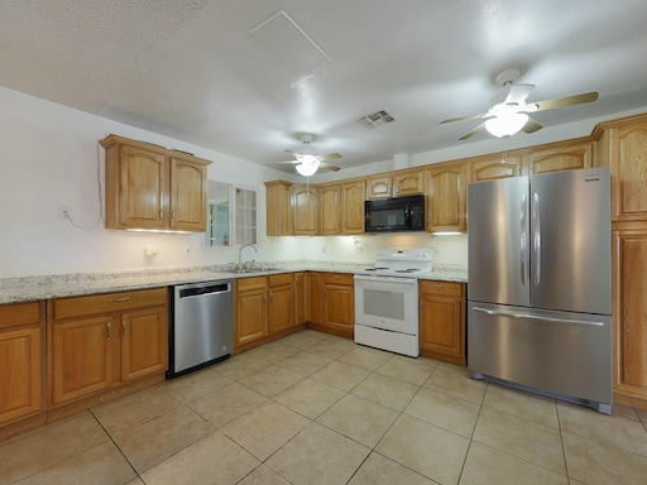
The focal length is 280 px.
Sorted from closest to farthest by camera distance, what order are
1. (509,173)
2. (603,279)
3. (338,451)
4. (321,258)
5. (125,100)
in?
(338,451) < (603,279) < (125,100) < (509,173) < (321,258)

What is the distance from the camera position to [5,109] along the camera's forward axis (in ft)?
7.75

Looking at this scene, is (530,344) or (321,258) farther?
(321,258)

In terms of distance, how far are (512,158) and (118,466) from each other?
4.13 metres

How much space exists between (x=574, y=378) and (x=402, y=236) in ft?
7.81

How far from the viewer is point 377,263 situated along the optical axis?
4141mm

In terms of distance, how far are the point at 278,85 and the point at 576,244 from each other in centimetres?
268

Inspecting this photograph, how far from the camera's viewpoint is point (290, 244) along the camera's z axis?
195 inches

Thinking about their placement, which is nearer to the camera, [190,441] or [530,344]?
[190,441]

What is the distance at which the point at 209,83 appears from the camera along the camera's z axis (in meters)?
2.30

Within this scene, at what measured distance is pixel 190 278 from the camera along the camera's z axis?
9.57 ft

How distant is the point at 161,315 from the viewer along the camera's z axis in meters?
2.60

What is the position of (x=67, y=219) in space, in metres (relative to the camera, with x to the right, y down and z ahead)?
(-2.36, -0.21, 2.63)

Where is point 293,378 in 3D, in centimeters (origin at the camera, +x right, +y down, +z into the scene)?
(-28, 131, 267)

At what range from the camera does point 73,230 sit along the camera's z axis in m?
2.67

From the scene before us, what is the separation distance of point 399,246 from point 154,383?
10.9ft

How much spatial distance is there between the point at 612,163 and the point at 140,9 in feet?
11.2

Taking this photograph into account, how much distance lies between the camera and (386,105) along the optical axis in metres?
2.66

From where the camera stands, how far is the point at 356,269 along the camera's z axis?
4091mm

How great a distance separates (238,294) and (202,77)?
85.1 inches

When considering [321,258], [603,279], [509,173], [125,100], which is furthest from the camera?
[321,258]

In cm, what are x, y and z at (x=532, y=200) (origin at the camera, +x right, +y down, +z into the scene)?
(176, -35, 236)

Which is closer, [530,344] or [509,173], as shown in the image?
[530,344]
